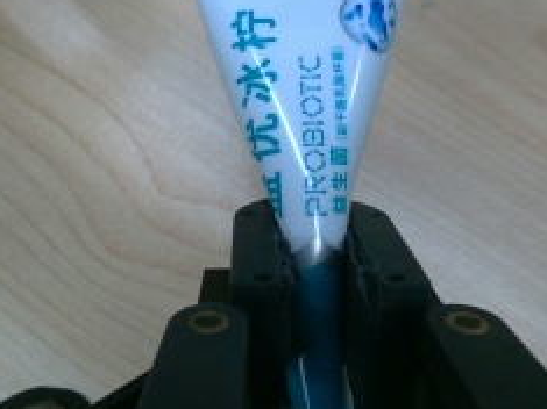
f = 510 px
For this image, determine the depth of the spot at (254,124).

8.0 centimetres

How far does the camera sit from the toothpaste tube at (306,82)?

7.7 centimetres

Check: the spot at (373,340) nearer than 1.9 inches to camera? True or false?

false

